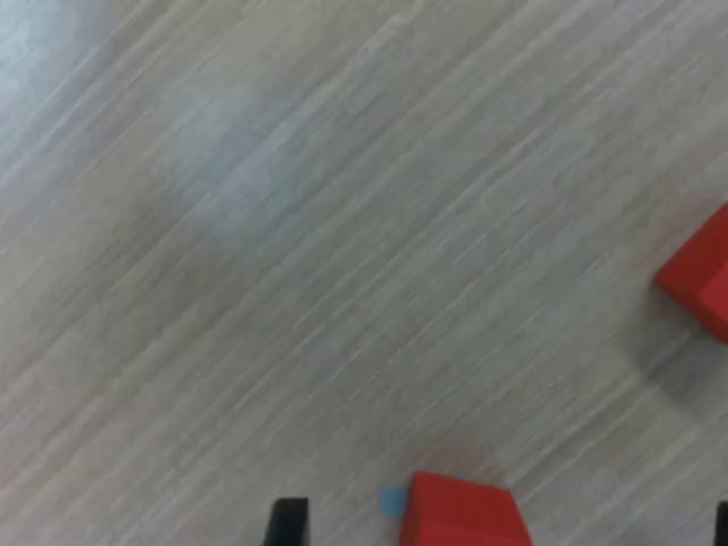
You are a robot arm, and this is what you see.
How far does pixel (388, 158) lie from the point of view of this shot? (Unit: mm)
That's 167 mm.
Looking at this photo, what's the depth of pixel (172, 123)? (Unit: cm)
Roughly 16.8 cm from the viewpoint.
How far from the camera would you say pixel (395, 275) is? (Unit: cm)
Approximately 17.1 cm.
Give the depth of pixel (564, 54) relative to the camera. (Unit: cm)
I'd estimate 16.3 cm.
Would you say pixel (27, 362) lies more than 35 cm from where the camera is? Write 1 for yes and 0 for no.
0
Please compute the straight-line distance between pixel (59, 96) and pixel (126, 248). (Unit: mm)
Around 39 mm.
